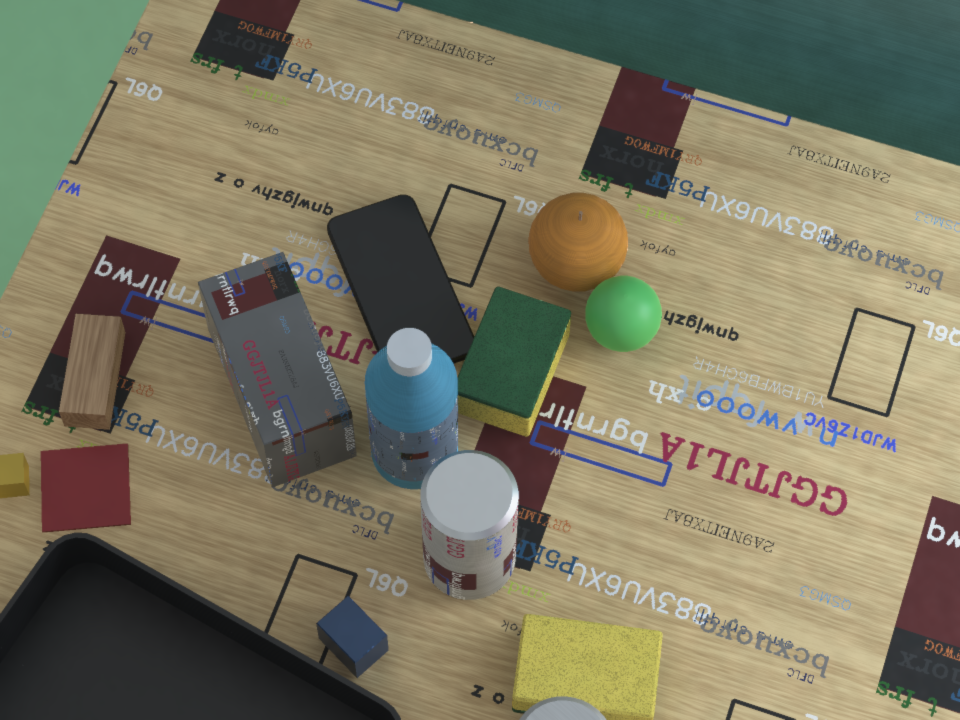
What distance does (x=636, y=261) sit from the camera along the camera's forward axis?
177.6 cm

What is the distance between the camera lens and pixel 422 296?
175.2 centimetres

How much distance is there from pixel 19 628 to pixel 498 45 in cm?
60.1

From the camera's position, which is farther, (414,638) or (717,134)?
(717,134)

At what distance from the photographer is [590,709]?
58.75 inches

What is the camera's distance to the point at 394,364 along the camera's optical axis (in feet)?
5.095

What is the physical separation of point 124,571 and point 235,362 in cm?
16.7

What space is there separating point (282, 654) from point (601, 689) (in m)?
0.220

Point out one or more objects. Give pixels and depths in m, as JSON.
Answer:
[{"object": "bottle", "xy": [411, 407], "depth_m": 1.580}, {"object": "tile", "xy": [85, 488], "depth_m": 1.689}]

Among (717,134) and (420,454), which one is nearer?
(420,454)

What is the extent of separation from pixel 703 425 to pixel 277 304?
1.069ft

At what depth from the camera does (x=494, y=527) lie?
5.080 ft

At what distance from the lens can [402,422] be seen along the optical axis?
1588 mm

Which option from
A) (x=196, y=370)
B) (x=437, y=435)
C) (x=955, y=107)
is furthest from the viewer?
(x=955, y=107)

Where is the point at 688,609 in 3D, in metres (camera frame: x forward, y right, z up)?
(1.652, 0.148, -0.177)

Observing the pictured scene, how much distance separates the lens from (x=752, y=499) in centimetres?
168.9

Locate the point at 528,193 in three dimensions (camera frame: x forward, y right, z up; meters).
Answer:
(1.802, 0.038, 0.129)

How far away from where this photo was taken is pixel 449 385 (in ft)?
5.221
